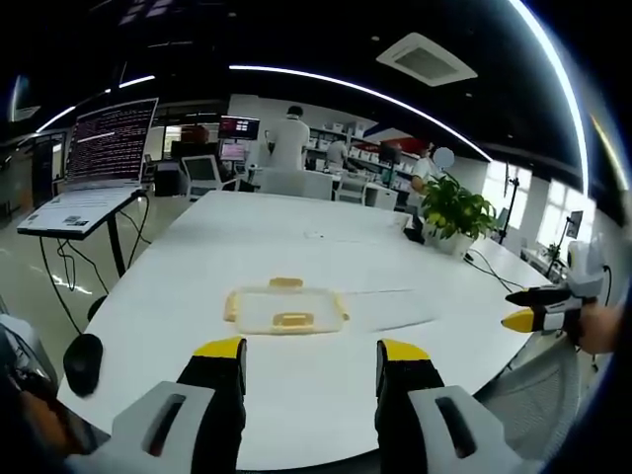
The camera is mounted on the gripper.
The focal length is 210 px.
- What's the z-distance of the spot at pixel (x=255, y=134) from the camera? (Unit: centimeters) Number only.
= 303.0
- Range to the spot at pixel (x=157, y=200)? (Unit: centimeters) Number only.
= 324.3
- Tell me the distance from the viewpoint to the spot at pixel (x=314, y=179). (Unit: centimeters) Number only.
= 126.4
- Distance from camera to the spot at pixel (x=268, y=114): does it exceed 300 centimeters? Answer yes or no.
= yes
